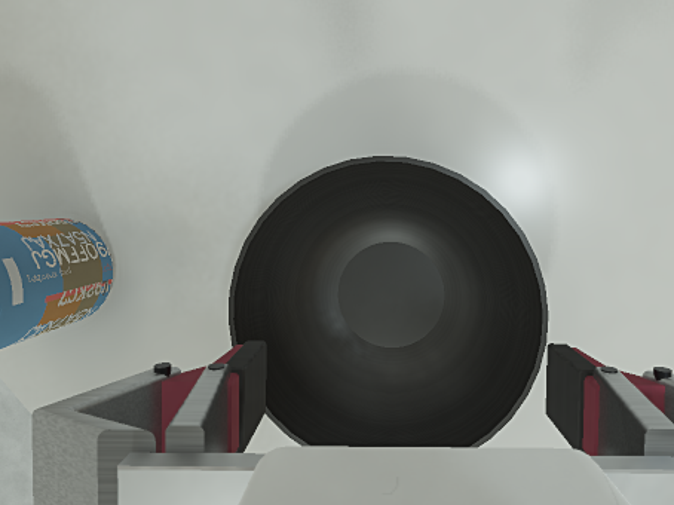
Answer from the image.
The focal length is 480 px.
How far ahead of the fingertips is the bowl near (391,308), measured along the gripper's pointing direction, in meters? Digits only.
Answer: 0.158
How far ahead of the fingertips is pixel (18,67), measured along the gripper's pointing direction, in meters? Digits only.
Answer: 0.184
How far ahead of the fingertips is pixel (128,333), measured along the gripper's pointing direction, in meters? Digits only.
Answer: 0.179
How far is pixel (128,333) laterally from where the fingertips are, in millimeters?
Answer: 189 to the left
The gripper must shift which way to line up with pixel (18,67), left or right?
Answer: left
